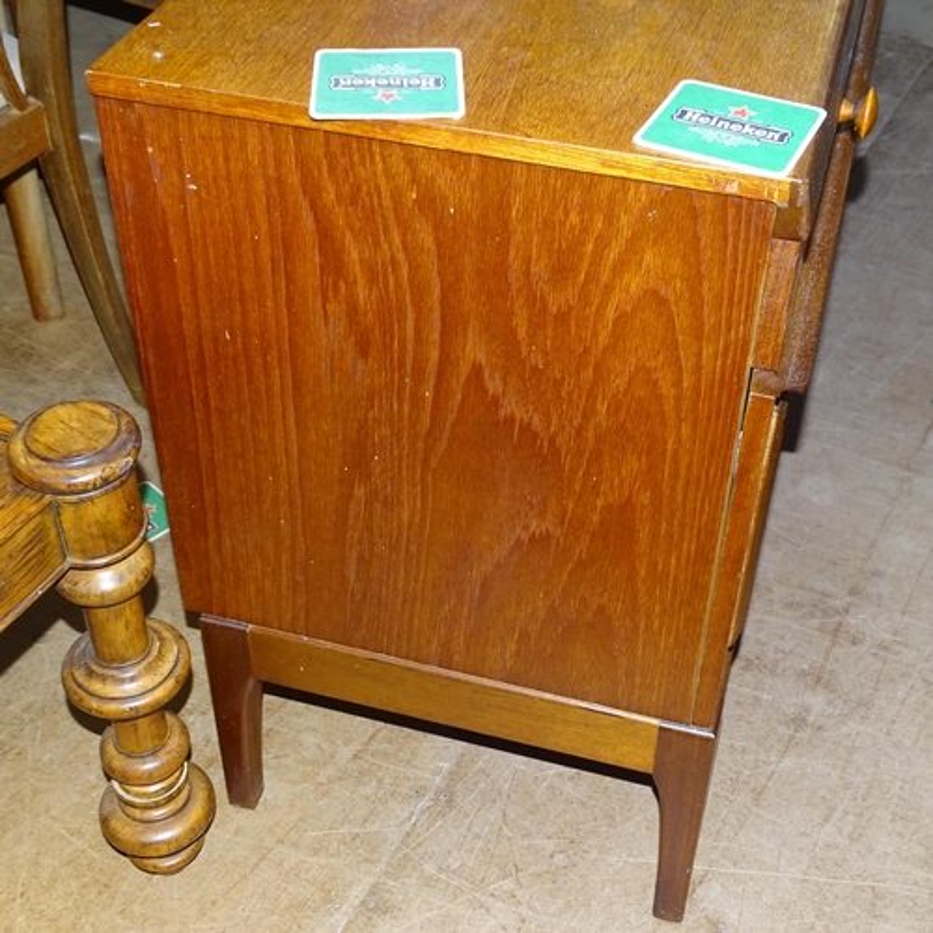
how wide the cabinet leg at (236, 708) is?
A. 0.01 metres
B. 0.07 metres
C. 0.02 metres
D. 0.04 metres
D. 0.04 metres
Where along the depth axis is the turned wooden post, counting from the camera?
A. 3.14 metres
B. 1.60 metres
B. 1.60 metres
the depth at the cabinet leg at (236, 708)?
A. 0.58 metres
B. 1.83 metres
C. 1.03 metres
B. 1.83 metres
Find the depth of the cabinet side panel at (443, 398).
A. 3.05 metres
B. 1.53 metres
B. 1.53 metres
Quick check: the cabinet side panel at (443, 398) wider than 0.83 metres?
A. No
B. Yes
A. No
